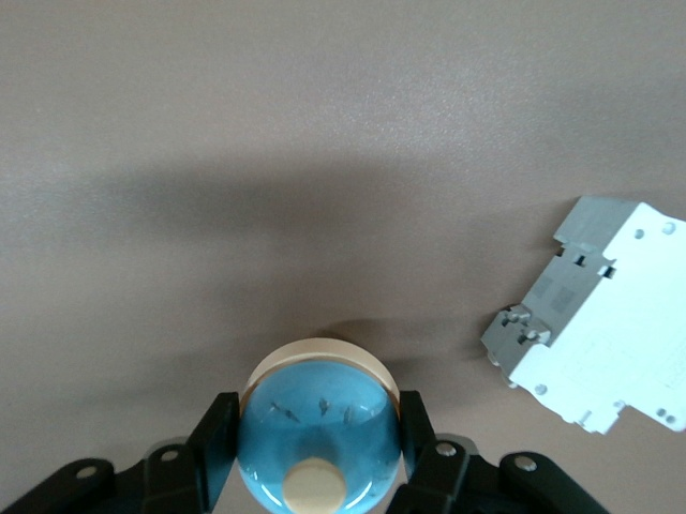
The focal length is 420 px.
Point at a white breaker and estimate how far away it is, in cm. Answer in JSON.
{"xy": [594, 339], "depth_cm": 14.1}
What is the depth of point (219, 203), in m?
0.167
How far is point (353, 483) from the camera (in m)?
0.129
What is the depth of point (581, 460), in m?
0.190
